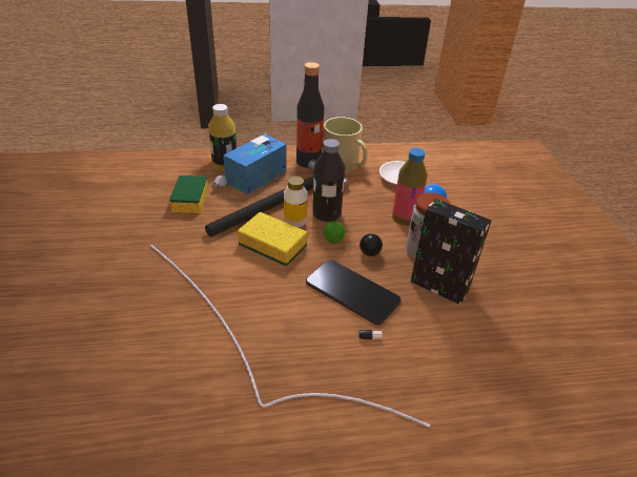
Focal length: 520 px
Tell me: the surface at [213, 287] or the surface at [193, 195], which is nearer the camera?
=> The surface at [213, 287].
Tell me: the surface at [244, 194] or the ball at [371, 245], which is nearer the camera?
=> The ball at [371, 245].
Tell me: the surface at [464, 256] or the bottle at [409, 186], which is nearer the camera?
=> The surface at [464, 256].
